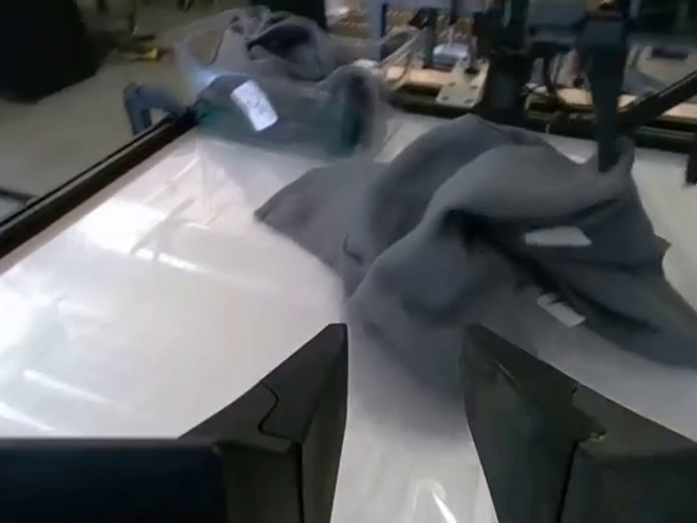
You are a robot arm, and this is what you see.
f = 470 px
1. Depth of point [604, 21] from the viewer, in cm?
Around 26.3 cm.
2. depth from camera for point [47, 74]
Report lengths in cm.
That's 317.3 cm.
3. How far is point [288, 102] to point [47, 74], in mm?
About 3473 mm.
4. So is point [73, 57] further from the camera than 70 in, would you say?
Yes
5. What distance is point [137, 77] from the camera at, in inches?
134.5 in from the camera.
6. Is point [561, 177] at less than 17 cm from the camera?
No
